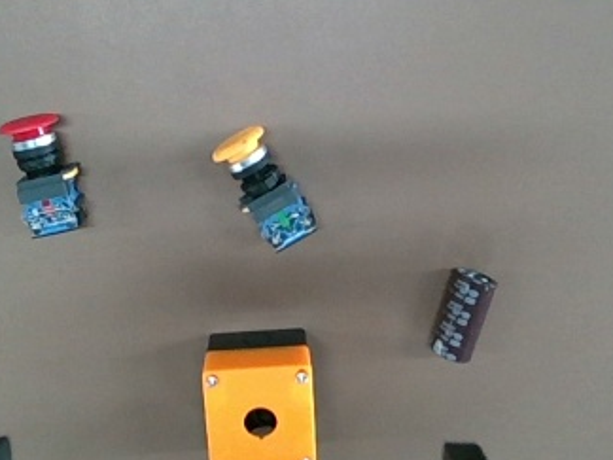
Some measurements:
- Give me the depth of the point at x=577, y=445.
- Around 58.3 cm
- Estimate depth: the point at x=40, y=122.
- Around 46.5 cm
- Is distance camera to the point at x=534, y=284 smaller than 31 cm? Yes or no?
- No
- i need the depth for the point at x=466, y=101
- Around 50.4 cm
